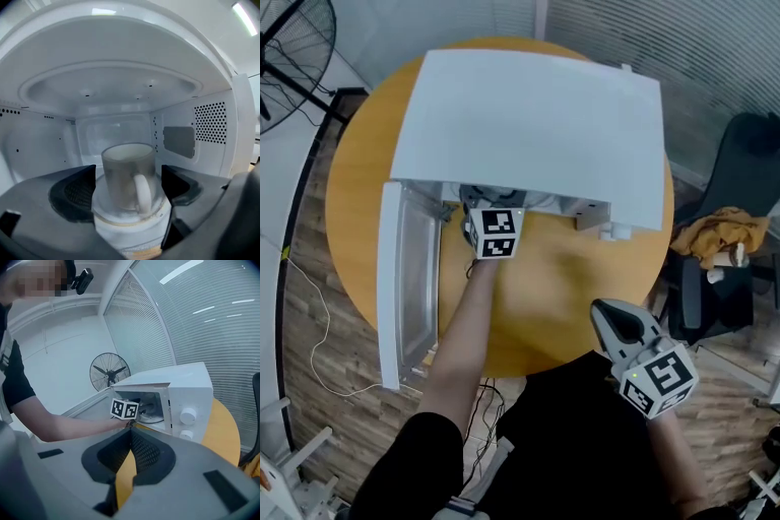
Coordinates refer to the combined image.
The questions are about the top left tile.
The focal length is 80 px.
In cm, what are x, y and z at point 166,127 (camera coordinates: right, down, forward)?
(10.8, -0.8, 21.6)

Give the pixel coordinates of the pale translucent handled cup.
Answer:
(124,166)

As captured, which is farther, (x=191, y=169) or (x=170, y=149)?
(x=170, y=149)

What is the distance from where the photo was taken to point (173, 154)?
0.193m

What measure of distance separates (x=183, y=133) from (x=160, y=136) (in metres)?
0.093

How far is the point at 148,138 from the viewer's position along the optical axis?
1.010 ft

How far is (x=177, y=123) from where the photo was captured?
17.4 centimetres

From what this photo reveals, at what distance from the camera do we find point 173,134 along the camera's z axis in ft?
0.621

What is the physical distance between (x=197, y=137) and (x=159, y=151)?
0.512 feet

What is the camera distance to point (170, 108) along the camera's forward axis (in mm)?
189

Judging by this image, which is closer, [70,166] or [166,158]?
[70,166]

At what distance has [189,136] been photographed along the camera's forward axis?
0.459 ft

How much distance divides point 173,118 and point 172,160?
0.119 m

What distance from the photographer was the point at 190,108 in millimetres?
130

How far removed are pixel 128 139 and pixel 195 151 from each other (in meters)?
0.215

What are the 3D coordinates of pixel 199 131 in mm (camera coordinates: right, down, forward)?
(131, 4, 117)

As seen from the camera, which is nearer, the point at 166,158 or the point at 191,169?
the point at 191,169

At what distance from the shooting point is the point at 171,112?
0.188 metres
